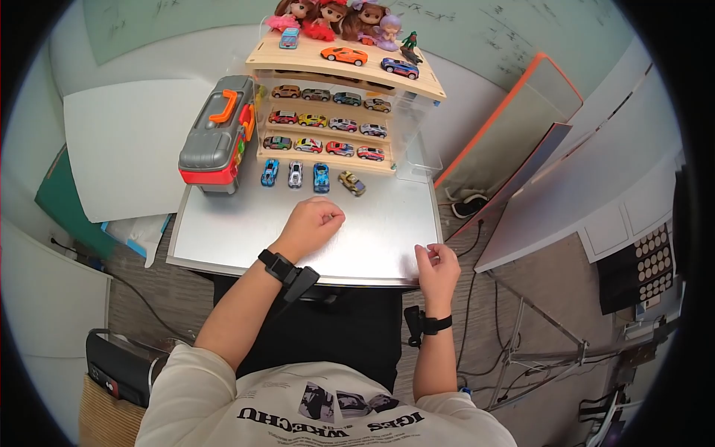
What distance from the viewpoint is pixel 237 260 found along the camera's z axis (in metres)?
0.392

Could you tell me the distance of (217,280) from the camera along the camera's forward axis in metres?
0.536

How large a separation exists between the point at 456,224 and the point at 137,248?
2.020m

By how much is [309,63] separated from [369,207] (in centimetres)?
31.5

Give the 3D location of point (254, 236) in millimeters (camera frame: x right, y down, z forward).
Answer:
(-170, 24, 419)

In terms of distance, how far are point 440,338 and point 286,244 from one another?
33.7cm

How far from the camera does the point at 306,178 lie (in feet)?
1.599

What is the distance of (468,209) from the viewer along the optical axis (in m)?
1.398

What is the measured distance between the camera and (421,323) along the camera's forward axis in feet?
1.343

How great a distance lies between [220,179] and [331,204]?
204 mm

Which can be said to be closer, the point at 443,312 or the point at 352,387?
the point at 352,387

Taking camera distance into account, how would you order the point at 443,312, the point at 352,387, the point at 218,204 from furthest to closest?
1. the point at 218,204
2. the point at 443,312
3. the point at 352,387

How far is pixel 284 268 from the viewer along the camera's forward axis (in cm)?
34.9

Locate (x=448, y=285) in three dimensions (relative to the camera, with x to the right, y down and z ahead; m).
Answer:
(0.201, 0.117, 0.390)

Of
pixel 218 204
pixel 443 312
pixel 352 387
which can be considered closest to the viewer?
pixel 352 387

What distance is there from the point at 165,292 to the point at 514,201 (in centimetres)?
250.2

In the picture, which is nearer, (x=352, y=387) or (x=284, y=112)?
(x=352, y=387)

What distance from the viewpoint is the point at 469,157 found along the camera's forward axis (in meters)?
0.994

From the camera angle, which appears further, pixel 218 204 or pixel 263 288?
pixel 218 204

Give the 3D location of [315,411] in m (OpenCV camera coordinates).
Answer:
(-0.037, 0.258, 0.234)

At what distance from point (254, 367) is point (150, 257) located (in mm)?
1042

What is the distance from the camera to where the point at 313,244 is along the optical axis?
0.376 meters

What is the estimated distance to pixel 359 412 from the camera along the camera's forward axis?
0.252 meters
